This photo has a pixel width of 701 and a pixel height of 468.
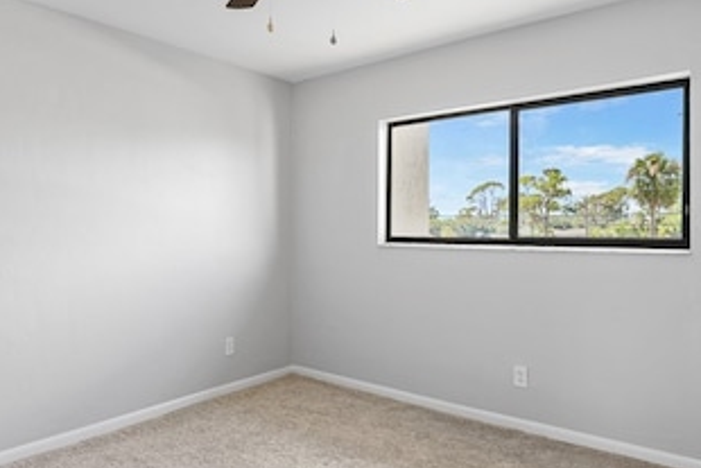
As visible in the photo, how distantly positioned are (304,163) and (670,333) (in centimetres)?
256

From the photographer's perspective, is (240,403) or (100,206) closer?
(100,206)

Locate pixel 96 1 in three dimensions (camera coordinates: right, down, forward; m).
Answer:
(-1.30, -1.18, 2.72)

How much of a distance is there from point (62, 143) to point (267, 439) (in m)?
1.95

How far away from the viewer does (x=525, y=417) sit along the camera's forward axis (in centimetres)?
335

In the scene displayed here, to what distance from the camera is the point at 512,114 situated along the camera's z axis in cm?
353

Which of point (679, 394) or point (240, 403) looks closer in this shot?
point (679, 394)

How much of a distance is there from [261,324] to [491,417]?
1.69 metres

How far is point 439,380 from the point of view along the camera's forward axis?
12.0ft

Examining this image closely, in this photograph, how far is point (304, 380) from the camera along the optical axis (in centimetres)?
417

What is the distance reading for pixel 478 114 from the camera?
3716mm

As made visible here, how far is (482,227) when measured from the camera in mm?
3680

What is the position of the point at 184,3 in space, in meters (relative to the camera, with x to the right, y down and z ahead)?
(-0.87, -1.18, 2.79)

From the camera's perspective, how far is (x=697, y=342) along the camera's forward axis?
2.87 metres

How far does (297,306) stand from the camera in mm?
4357

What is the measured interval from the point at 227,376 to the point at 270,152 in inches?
65.6

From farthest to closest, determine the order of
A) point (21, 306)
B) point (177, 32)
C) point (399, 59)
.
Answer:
point (399, 59)
point (177, 32)
point (21, 306)

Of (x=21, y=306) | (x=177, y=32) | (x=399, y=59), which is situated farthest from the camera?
(x=399, y=59)

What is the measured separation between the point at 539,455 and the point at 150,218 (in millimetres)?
2521

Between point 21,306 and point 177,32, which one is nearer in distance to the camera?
point 21,306

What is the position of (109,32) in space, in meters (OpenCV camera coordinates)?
(-1.39, -1.14, 3.06)

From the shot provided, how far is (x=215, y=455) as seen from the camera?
2790 mm

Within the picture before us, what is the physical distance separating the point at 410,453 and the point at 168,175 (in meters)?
2.14
